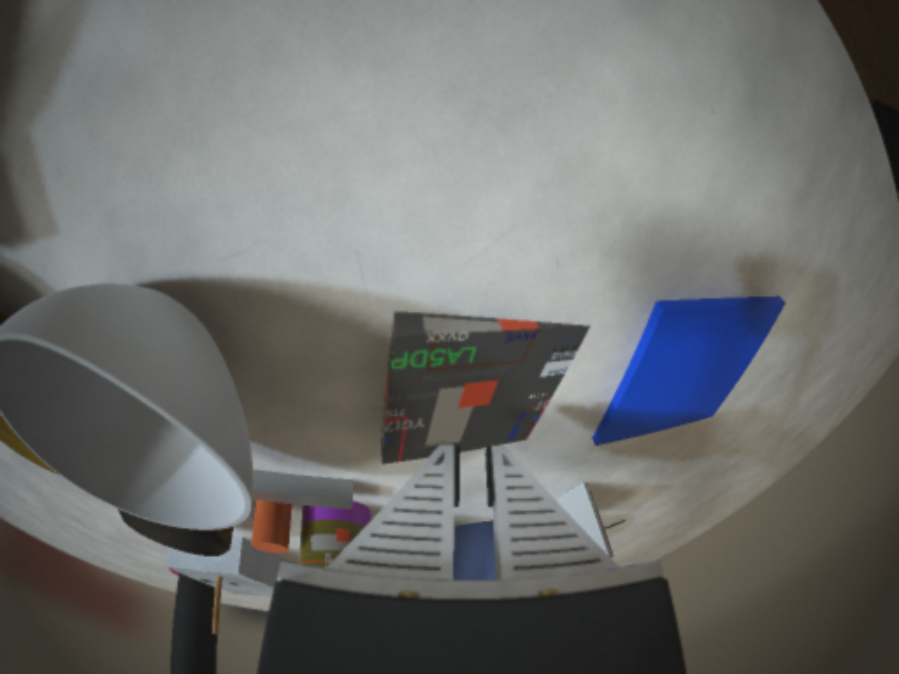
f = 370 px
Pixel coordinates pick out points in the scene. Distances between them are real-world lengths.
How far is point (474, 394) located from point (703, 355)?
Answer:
119mm
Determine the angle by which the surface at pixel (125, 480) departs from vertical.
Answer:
13 deg
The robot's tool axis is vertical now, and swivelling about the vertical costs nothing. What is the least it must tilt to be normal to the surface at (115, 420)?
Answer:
60 deg
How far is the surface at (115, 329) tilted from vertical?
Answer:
13 deg
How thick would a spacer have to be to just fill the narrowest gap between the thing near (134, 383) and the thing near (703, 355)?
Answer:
155mm
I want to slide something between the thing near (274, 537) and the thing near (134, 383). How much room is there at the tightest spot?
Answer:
68mm
